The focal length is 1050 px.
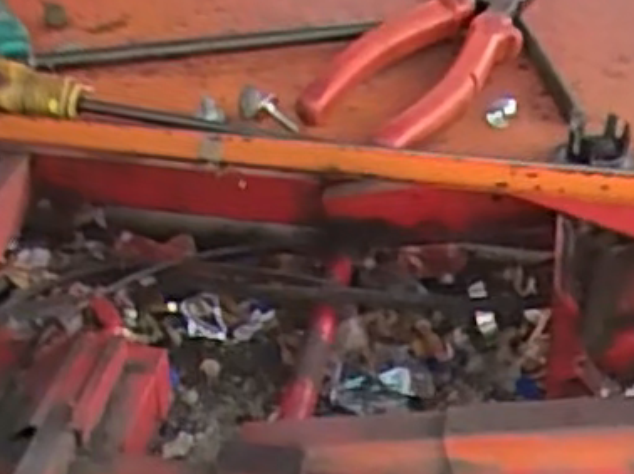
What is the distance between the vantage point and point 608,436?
680mm

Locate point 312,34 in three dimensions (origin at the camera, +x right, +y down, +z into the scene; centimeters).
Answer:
(-0.2, -10.1, 52.3)

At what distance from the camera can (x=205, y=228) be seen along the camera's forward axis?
1080mm

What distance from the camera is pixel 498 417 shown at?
711 mm

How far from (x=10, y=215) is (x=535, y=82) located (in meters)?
0.71

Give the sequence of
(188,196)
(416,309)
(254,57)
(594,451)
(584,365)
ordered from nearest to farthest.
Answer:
(254,57) → (594,451) → (584,365) → (416,309) → (188,196)

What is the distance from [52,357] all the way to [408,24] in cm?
45.1

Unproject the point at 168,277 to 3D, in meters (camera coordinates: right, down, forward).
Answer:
(-0.143, 0.039, 1.004)

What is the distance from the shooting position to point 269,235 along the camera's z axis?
105.9 cm

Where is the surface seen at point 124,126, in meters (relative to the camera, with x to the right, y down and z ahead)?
(-0.082, -0.047, 0.447)

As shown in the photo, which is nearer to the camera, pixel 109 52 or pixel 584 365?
pixel 109 52

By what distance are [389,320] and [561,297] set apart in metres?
0.23

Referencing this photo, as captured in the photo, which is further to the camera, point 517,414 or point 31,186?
point 31,186

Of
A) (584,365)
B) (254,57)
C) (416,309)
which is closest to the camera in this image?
(254,57)

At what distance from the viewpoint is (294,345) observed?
0.94 m

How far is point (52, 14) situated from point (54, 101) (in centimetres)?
10.7

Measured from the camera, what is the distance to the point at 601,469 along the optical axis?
695 mm

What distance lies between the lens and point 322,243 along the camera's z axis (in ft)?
3.37

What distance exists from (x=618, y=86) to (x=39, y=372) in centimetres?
50.4

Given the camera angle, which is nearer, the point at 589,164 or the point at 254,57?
the point at 589,164

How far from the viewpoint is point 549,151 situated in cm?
45.0

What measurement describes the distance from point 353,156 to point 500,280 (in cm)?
54.7

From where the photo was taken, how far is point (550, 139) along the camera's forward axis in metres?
0.46
